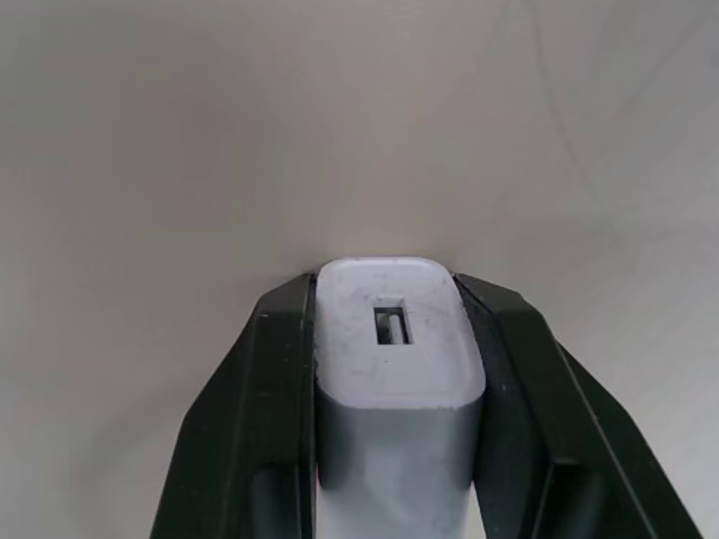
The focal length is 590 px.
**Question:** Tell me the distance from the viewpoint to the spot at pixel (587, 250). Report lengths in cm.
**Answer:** Estimated at 10.5 cm.

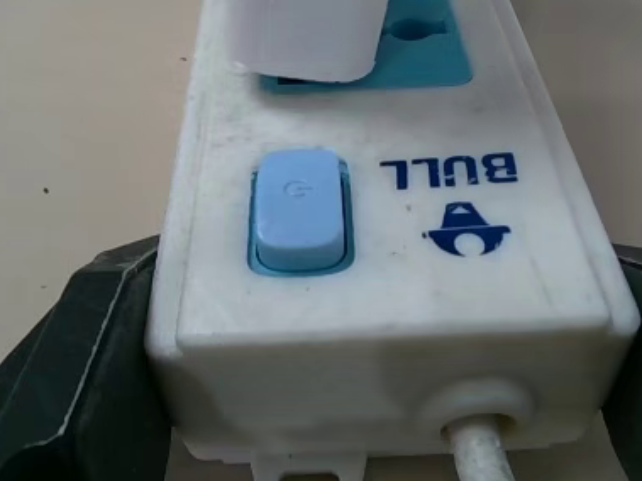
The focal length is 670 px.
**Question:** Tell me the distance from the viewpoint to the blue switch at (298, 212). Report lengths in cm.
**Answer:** Estimated at 7.9 cm.

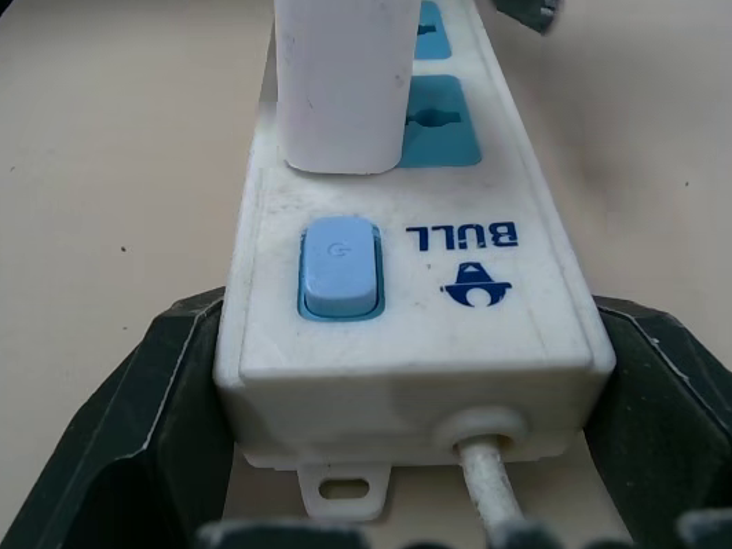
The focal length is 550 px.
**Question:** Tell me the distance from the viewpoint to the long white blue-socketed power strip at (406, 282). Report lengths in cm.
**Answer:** Estimated at 8.3 cm.

